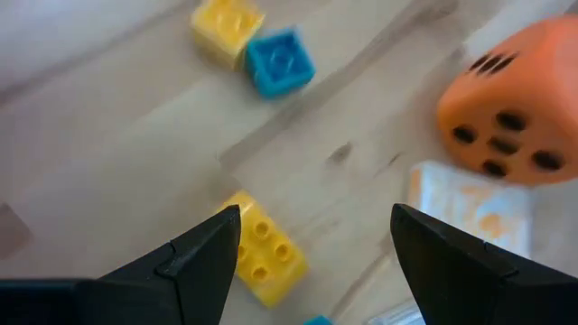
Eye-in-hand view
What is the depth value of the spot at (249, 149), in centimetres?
Approx. 18.2 cm.
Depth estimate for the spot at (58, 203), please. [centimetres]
Approx. 15.0 cm.
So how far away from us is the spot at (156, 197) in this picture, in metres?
Approx. 0.163 m.
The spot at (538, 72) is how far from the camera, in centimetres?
Approx. 15.5 cm.
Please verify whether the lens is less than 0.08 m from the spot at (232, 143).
No.
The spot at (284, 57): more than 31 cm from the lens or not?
No.
